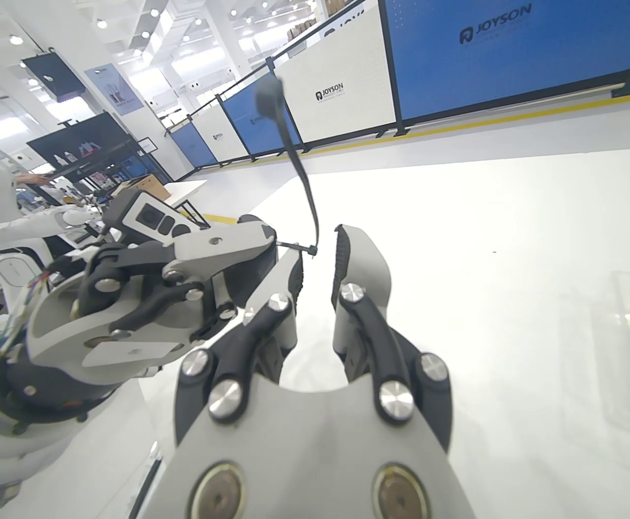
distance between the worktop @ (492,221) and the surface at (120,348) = 37.6 cm.
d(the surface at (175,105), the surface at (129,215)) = 573.9 cm.
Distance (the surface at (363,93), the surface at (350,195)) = 222.2 cm.
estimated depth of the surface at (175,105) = 431.8 cm.
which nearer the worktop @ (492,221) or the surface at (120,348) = The surface at (120,348).
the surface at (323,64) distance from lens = 215.2 cm.
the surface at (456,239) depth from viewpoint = 29.0 cm.
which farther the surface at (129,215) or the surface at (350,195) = The surface at (350,195).
